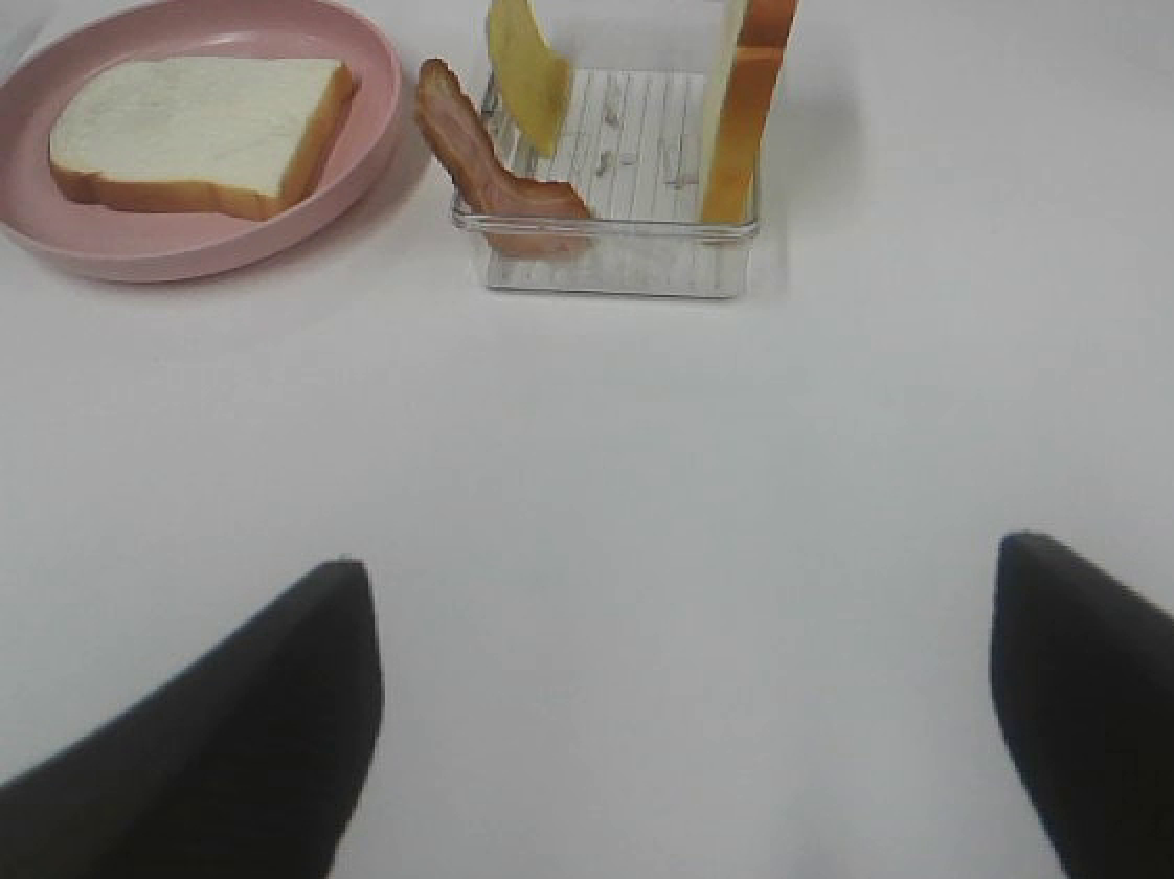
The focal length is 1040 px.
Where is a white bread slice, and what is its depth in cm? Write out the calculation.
Position in the image: (224, 134)
Endpoints: (51, 134), (331, 140)
Size in the image = √((331 - 51)² + (140 - 134)²) = 280 px
Physical size ≈ 13.6 cm
Distance = focal length · physical size / size in the image = 1040 · 13.6 / 280 = 50.5 cm
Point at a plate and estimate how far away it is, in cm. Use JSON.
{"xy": [95, 239], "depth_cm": 49.2}
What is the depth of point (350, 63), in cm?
57.0
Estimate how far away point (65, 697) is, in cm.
35.8
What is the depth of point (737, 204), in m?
0.473
